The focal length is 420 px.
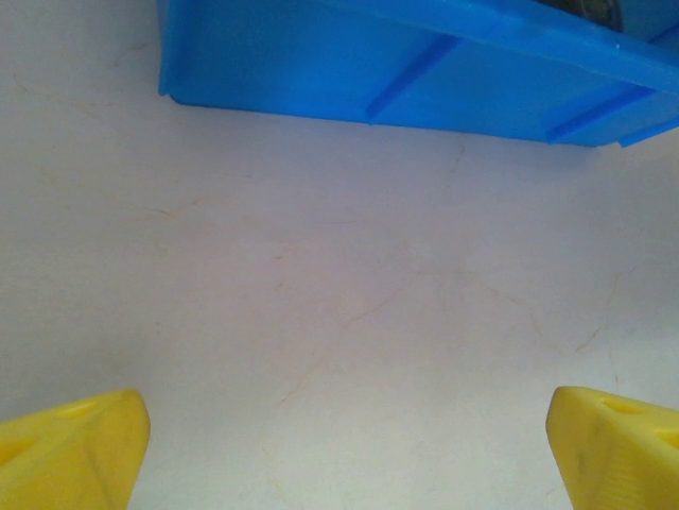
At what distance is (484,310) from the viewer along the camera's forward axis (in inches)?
9.32

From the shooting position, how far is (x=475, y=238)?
0.809 ft

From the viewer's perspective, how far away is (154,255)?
0.161 meters

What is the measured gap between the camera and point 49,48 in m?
0.159

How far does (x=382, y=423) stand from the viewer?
0.190 metres

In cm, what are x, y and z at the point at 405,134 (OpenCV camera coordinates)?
(3.8, -6.9, 23.9)

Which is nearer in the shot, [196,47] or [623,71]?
[196,47]

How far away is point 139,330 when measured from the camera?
0.152m

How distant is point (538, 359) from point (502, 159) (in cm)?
12.9

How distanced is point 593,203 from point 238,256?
27.9cm

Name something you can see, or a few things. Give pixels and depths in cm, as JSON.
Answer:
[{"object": "table", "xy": [340, 298], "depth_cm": 19.5}]

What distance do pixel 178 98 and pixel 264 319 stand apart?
99 mm

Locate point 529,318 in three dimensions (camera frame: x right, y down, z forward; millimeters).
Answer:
(116, 39, 253)

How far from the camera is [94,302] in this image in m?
0.148

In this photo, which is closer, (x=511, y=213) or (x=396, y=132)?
(x=396, y=132)

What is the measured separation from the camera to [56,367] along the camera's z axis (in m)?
0.138

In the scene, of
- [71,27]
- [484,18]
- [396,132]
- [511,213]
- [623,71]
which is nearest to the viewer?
[484,18]
